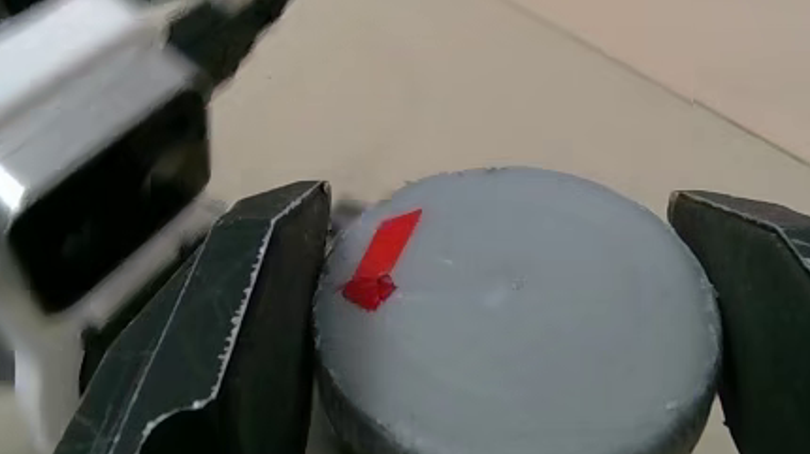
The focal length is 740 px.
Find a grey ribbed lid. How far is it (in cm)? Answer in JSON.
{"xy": [524, 383], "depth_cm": 7.6}
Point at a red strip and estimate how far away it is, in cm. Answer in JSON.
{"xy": [370, 285], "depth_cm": 8.6}
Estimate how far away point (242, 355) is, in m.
0.064
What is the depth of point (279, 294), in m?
0.076
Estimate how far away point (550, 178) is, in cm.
10.0
